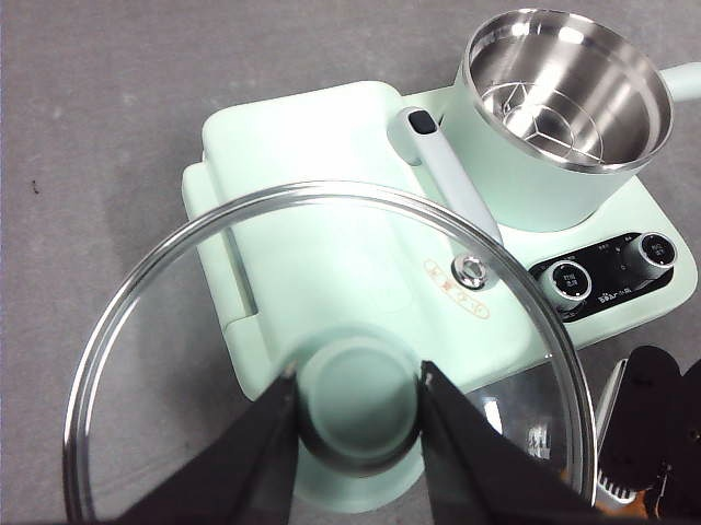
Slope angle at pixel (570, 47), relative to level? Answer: About 64 deg
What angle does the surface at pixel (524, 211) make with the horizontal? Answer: About 89 deg
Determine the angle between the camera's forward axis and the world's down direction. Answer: About 28 deg
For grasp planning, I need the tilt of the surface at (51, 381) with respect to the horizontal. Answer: About 0 deg
